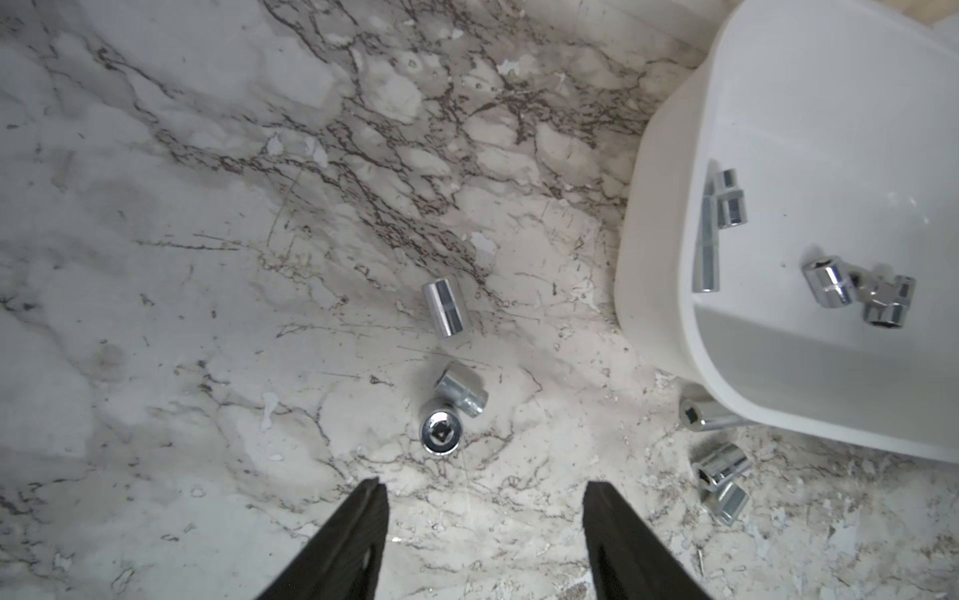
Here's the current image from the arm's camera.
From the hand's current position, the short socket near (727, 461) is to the right.
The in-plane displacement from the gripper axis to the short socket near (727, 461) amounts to 5 in right and 3 in down.
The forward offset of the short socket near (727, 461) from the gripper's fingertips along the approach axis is 3 in.
